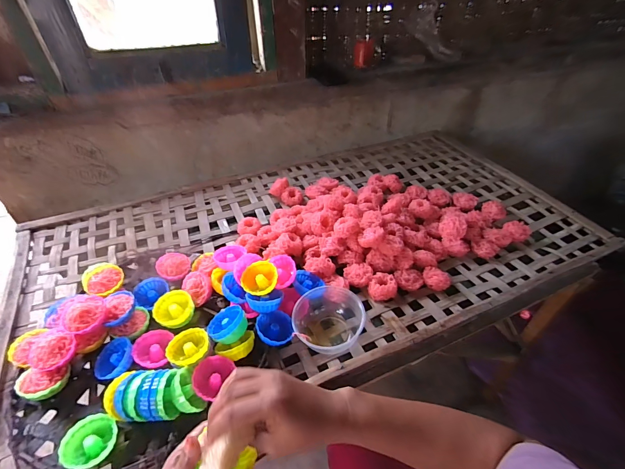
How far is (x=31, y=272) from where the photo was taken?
0.645 metres

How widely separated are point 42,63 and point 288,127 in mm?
606

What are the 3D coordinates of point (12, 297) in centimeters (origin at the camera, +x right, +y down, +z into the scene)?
(-54.8, 11.6, 59.6)

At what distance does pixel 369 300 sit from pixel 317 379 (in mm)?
177

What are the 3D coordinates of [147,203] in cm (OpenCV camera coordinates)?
(-40.6, -7.7, 80.2)

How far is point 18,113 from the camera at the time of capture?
0.792 m

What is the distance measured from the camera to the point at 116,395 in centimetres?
42.6

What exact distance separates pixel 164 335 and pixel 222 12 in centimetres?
77.4

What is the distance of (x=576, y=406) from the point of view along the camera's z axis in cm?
108.3

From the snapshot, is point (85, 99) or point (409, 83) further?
point (409, 83)

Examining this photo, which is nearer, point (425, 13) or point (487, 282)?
point (487, 282)

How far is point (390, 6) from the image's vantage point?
1.019 m

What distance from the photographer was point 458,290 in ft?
2.013

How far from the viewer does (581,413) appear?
3.573ft

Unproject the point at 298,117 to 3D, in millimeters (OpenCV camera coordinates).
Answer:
(-42, -361, 1007)

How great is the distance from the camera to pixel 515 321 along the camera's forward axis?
1217 millimetres

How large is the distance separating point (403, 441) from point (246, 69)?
37.09 inches

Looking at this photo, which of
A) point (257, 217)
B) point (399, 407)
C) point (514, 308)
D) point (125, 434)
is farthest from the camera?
point (257, 217)

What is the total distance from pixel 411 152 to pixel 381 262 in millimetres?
512

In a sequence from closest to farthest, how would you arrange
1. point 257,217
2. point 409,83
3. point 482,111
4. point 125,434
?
point 125,434 < point 257,217 < point 409,83 < point 482,111

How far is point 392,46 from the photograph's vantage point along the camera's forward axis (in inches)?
42.62

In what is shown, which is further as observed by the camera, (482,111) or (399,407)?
(482,111)

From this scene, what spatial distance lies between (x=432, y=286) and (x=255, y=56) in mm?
784
